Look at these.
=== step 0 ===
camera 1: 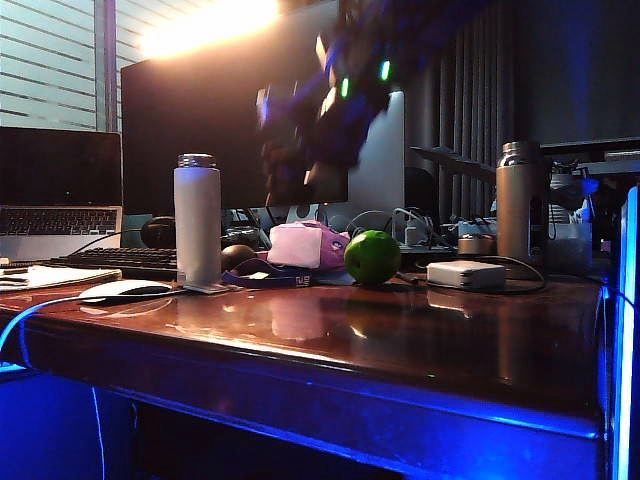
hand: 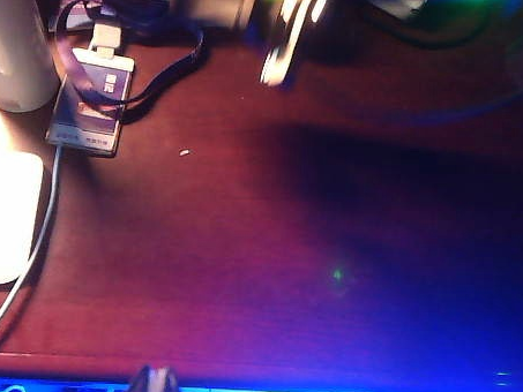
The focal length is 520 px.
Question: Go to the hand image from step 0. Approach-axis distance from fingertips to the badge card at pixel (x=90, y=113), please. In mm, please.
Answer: 372 mm.

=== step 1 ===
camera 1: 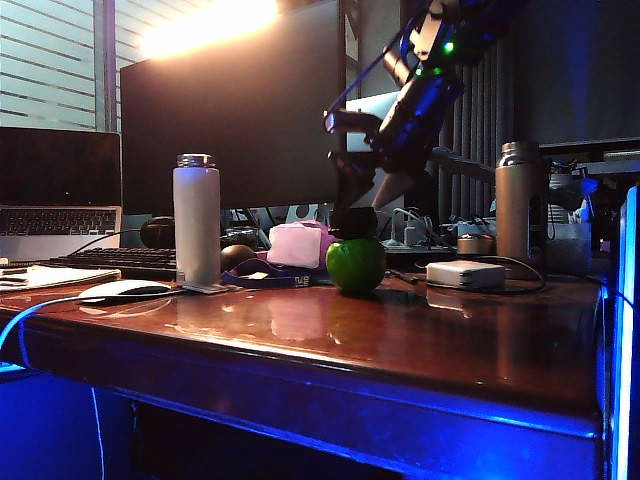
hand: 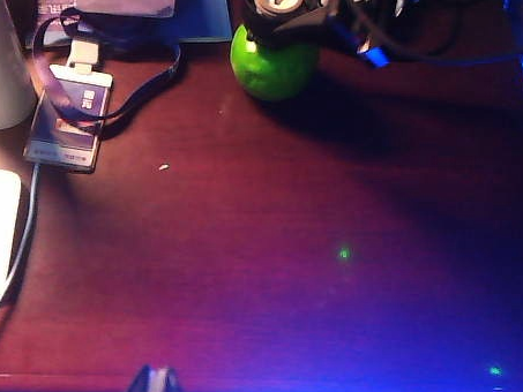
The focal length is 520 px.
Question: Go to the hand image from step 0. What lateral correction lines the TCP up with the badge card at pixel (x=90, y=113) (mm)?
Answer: Left by 100 mm.

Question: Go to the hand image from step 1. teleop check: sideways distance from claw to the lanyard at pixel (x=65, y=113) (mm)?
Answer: Left by 124 mm.

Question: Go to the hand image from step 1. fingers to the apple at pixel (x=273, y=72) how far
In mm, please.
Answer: 394 mm.

